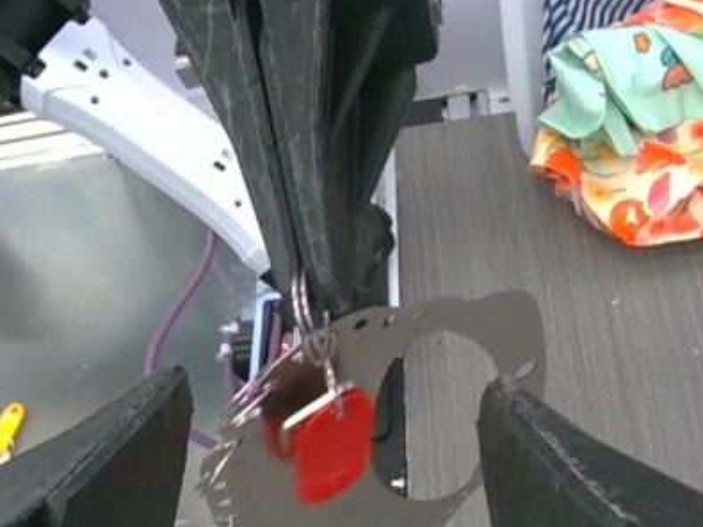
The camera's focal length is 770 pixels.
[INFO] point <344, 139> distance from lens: 0.189 metres
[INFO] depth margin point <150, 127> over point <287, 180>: 0.315 metres
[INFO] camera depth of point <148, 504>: 0.116 metres
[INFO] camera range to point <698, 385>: 0.546 metres
